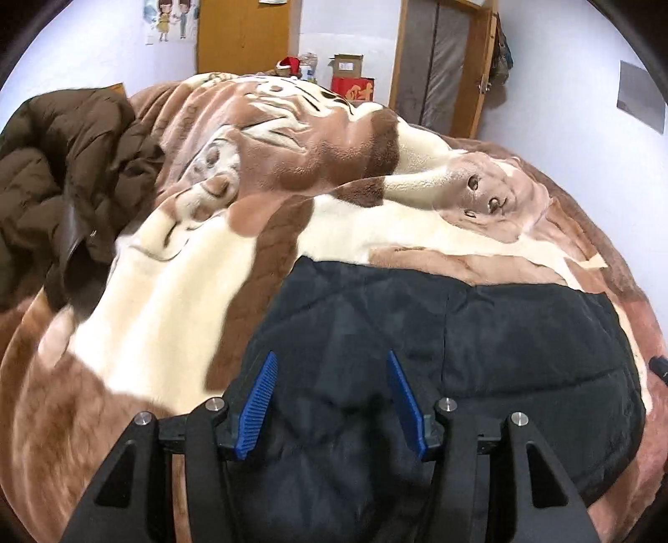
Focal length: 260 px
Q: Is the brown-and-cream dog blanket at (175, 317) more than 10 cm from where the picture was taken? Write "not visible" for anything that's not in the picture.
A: yes
